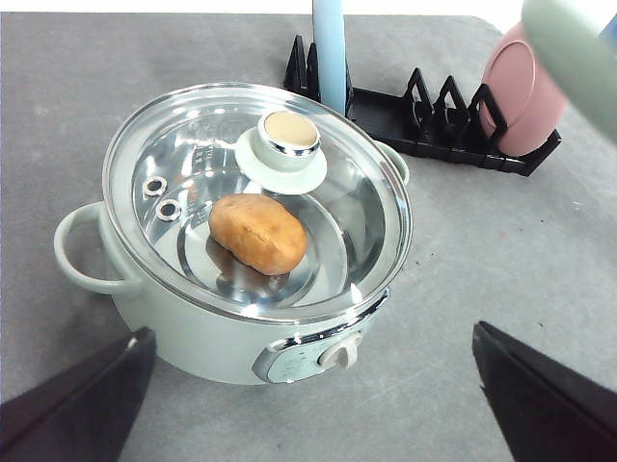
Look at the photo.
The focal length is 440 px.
> How far from the camera would you say pixel 568,288 is in meters? A rough figure will do.
about 0.59 m
> How far from the camera would you say the orange-brown potato seen at 256,232 is in meters? A rough figure will do.
about 0.37 m
> How far from the camera would you say pixel 84,236 is in meters? A rough figure will do.
about 0.43 m
